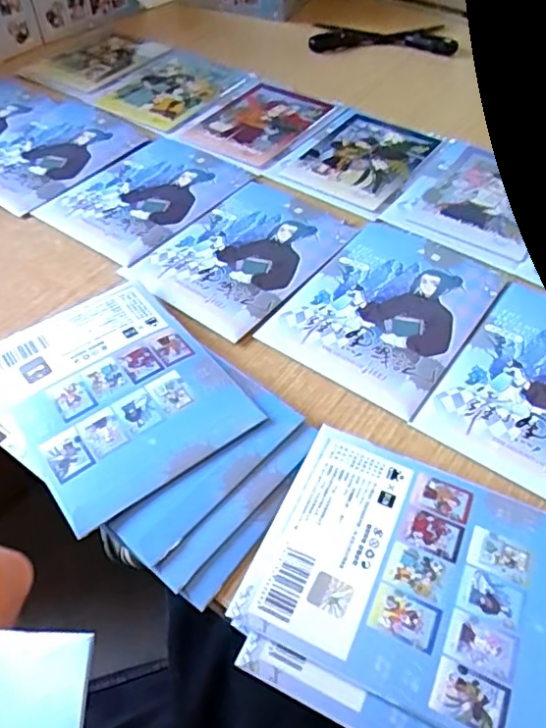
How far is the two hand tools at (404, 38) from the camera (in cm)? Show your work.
Edge pixels: (309, 37), (457, 41)
True span: about 16.6 cm
Apparent span = sqrt((457 - 309)^2 + (41 - 37)^2) = 148 px
Focal length: about 560 px
Depth = focal length * true span / apparent span = 560 * 16.6 / 148 = 62.8 cm
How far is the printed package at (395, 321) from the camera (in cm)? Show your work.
Edge pixels: (426, 239), (327, 379)
True span: about 10.9 cm
Apparent span = sqrt((426 - 327)^2 + (379 - 239)^2) = 171 px
Depth = focal length * true span / apparent span = 560 * 10.9 / 171 = 35.7 cm
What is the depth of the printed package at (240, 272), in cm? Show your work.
Edge pixels: (121, 273), (356, 228)
True span: about 17.1 cm
Apparent span = sqrt((356 - 121)^2 + (273 - 228)^2) = 239 px
Depth = focal length * true span / apparent span = 560 * 17.1 / 239 = 40.1 cm
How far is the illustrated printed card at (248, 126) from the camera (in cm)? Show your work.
Edge pixels: (179, 137), (334, 106)
True span: about 14.5 cm
Apparent span = sqrt((334 - 179)^2 + (137 - 106)^2) = 158 px
Depth = focal length * true span / apparent span = 560 * 14.5 / 158 = 51.4 cm
